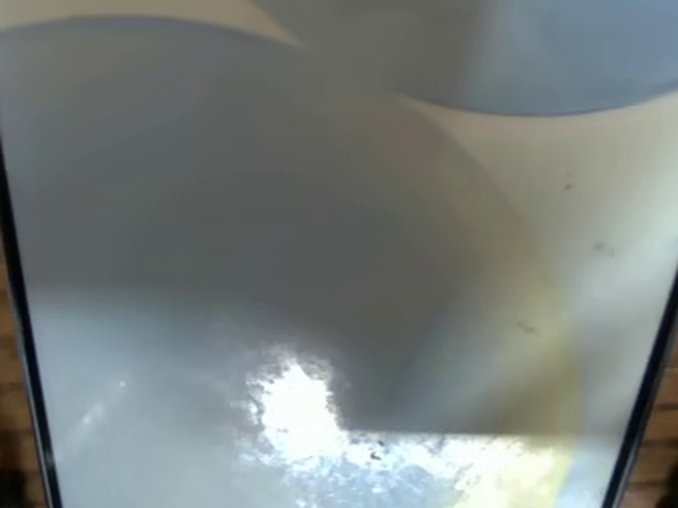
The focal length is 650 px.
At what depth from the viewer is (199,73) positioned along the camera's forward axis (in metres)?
0.068

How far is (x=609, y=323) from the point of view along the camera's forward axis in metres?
0.082

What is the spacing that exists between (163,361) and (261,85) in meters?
0.037

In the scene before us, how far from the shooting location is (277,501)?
92 mm

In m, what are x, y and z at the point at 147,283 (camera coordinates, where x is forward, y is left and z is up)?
(0.078, 0.023, -0.004)

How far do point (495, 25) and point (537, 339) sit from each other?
0.038 metres

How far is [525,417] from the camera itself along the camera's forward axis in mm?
87

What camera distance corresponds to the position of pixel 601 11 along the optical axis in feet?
0.220

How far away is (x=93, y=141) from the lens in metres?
0.071

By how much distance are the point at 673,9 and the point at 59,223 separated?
0.231 feet

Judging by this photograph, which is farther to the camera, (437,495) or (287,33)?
(437,495)

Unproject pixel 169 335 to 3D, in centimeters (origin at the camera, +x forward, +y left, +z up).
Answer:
(8.1, 2.1, -1.0)

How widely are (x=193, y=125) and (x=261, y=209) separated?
12mm

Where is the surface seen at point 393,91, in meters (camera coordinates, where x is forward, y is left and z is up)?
(0.069, -0.006, 0.017)

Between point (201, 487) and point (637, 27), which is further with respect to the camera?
point (201, 487)

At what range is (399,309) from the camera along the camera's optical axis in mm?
80

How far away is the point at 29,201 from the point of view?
74 mm

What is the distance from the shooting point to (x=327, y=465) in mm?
90

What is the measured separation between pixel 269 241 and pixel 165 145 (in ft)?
0.052
